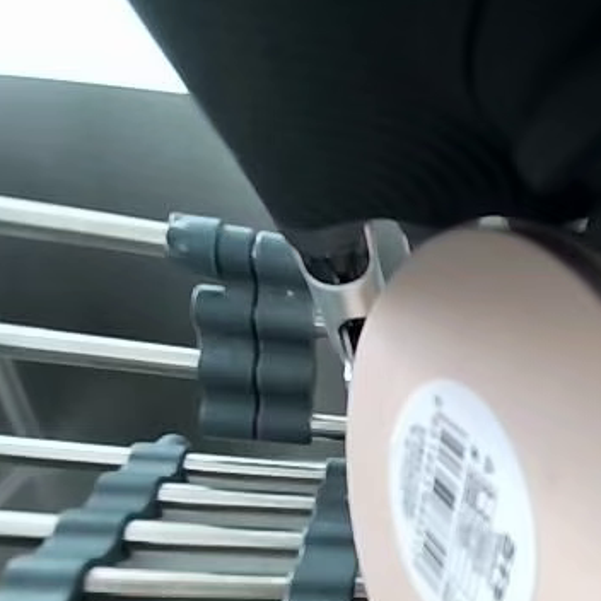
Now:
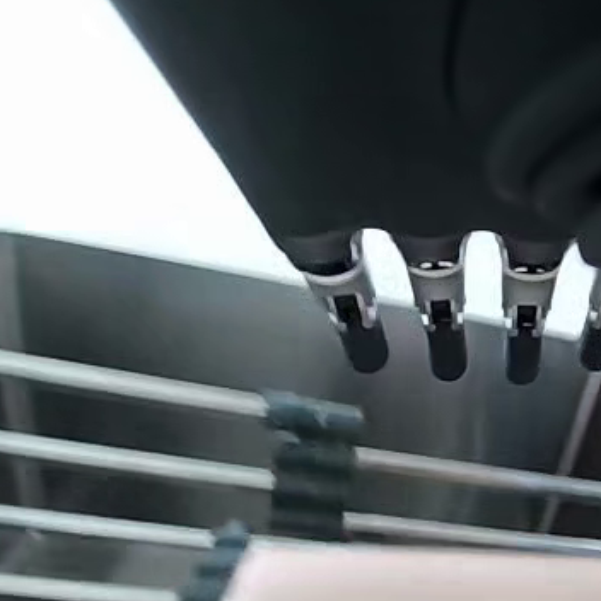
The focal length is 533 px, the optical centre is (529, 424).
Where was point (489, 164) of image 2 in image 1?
on the gripper
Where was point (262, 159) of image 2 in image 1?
on the gripper
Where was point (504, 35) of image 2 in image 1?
on the gripper
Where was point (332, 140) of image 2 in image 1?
on the gripper
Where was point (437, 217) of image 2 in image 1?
on the gripper
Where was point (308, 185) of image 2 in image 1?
on the gripper
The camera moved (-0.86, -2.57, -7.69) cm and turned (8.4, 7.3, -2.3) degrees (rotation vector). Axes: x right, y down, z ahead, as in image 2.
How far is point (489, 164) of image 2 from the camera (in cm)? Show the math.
Same point in image 1: it moves with the camera, so can't triangulate
Depth by eye ≈ 7.1 cm
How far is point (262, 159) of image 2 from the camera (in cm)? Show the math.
Same point in image 1: it moves with the camera, so can't triangulate
Depth by eye ≈ 7.3 cm
